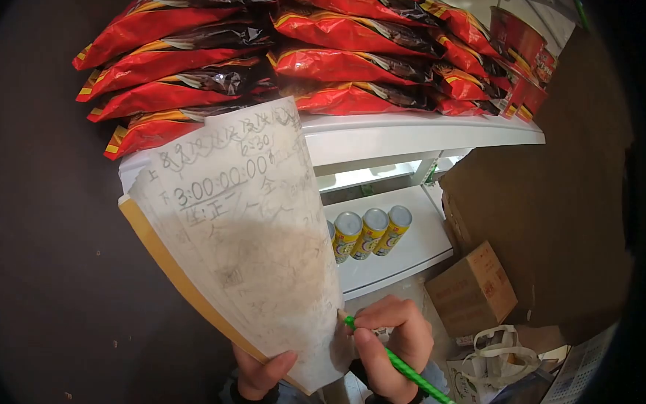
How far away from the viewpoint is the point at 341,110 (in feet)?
0.68

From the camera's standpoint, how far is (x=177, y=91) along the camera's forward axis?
136 mm

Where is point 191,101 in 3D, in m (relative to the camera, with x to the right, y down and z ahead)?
(-0.105, -0.083, 0.148)

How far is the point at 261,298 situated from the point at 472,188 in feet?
2.78

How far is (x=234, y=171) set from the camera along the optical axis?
0.09m

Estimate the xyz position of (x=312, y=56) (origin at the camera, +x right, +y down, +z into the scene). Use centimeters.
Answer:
(-0.5, -11.5, 15.3)

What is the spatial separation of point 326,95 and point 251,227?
0.14 metres

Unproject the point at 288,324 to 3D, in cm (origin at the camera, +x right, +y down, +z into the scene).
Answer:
(-2.2, 8.5, 14.0)

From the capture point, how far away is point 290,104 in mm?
110

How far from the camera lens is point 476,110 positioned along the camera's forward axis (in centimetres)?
26.4

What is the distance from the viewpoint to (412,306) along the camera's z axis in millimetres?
139

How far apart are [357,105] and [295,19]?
104 millimetres

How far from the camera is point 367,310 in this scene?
16.0cm

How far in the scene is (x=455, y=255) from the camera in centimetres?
82.1

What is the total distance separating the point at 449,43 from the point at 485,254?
703 mm

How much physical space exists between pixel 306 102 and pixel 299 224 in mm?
112

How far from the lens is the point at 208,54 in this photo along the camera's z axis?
13.2cm
